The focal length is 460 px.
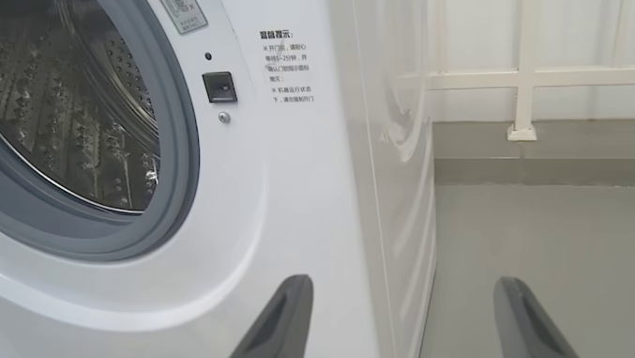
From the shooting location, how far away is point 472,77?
38.90 inches

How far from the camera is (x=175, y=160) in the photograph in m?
0.38

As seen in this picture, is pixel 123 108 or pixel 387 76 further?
pixel 123 108

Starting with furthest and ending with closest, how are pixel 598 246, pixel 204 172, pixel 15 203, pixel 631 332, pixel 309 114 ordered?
pixel 598 246, pixel 631 332, pixel 15 203, pixel 204 172, pixel 309 114

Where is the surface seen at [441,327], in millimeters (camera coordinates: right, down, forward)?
(186, 226, 667)

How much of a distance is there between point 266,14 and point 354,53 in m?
0.06

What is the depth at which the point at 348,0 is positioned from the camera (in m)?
0.30

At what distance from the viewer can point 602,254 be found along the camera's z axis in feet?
2.44

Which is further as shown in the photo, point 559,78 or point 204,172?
point 559,78

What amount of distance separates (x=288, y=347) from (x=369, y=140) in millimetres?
278

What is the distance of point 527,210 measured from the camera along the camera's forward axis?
2.962ft

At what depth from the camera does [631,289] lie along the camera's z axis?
2.143 ft

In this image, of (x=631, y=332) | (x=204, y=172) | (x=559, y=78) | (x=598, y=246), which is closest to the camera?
(x=204, y=172)

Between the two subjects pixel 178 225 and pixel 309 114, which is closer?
pixel 309 114

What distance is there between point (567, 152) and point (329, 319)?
31.61 inches

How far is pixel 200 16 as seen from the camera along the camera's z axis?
12.64 inches

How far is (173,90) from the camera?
1.154 feet

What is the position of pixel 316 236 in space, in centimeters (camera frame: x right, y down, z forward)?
(-0.1, 4.5, 35.5)

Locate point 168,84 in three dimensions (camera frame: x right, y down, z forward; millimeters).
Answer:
(-105, -66, 350)

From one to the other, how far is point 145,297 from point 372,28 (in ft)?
1.12

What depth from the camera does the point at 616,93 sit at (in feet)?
3.27

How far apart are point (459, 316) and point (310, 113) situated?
505mm

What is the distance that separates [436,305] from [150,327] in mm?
428
